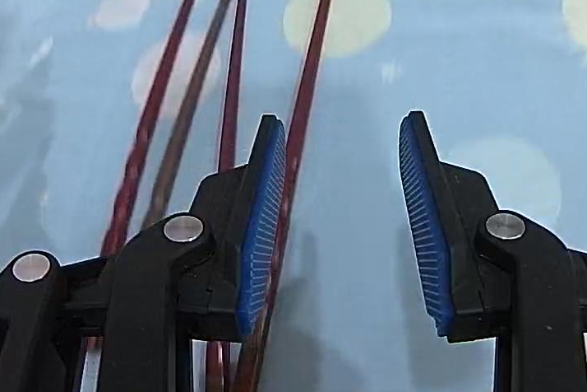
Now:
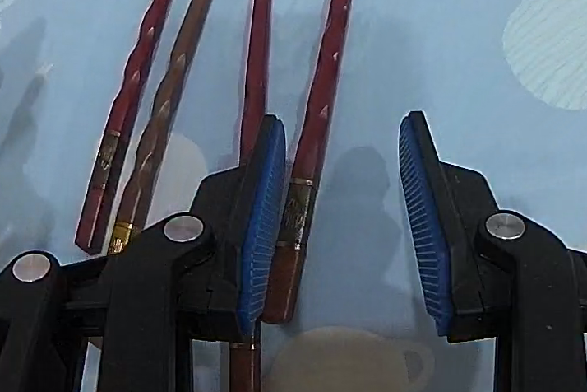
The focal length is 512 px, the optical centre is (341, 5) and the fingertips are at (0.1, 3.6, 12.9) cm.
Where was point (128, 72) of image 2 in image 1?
[116, 209]
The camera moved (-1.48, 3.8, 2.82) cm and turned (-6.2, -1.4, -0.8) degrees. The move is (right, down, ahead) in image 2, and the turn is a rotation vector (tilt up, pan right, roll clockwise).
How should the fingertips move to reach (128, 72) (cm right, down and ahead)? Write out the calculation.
In image 1: (116, 209)
Lens distortion: too large to triangulate
Depth: about 16.8 cm
Right of the camera: about -7.5 cm
Down from the camera: about 2.4 cm
From the fingertips = (right, down, depth) - fingertips = (-7.5, 2.4, 16.8) - (0.1, 3.6, 12.9) = (-7.6, -1.2, 3.9) cm
Is that point where the fingertips would close? no
